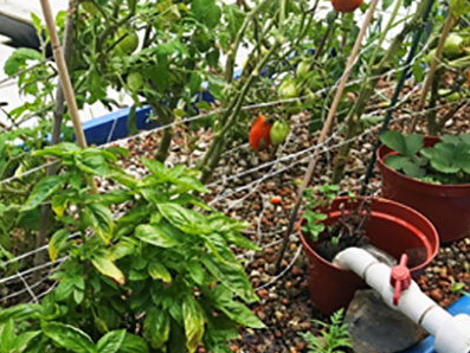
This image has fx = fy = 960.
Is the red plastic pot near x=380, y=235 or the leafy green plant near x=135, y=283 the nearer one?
The leafy green plant
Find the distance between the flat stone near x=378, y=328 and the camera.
46.4 in
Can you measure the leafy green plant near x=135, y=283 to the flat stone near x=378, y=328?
13.2 in
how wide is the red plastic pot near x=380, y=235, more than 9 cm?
Yes
